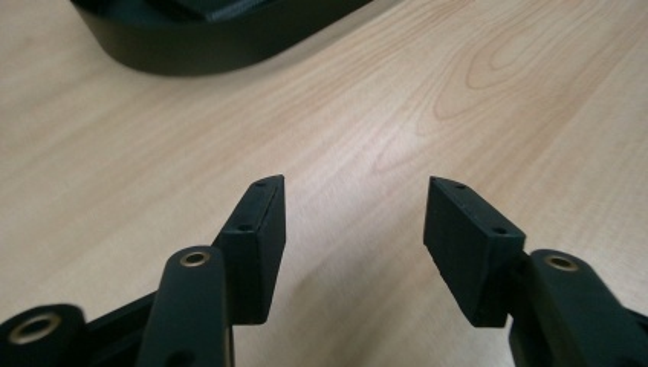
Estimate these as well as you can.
* **the spot at [178, 193] observed depth (millimetres):** 143
* **distance the spot at [369, 309] to the spot at [628, 292] (millimetres):** 90
* **the spot at [352, 347] depth (millimetres):** 108
* **depth reading for the spot at [628, 292] (millimetres):** 115
